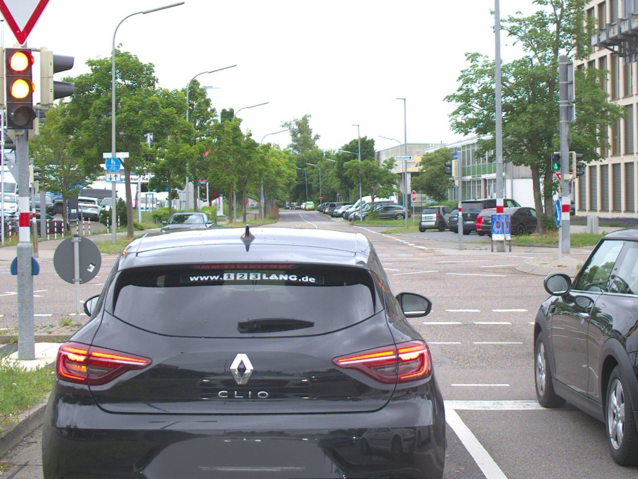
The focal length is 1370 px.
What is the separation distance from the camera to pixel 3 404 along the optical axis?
9.47 metres

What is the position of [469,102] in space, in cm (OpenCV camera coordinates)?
(640, -577, 5812)

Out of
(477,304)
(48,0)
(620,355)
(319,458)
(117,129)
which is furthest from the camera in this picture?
(117,129)

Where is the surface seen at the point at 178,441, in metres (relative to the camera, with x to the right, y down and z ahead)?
(-0.56, 0.79, 5.40)

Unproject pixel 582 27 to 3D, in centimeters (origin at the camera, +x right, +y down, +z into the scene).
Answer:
(1102, -881, 5711)

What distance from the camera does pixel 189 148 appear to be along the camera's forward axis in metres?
68.0

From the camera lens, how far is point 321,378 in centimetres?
542

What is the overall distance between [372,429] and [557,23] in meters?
54.2

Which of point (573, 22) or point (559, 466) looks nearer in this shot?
point (559, 466)

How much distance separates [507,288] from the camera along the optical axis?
25.0 m

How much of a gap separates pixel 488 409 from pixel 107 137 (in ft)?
155

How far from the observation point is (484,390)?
11698 mm

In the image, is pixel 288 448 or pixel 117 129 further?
pixel 117 129

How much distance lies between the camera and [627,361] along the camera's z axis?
26.6ft

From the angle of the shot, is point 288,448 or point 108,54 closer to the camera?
point 288,448

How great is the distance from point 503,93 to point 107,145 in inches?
657

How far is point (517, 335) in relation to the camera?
676 inches

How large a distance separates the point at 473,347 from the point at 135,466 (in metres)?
10.6

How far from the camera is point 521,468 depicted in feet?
26.7

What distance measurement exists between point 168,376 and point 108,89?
170 feet

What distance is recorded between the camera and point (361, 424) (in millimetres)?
5332

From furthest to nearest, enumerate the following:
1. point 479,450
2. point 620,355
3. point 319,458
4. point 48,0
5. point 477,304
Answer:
point 477,304 > point 48,0 > point 479,450 > point 620,355 > point 319,458

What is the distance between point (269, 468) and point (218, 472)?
202mm
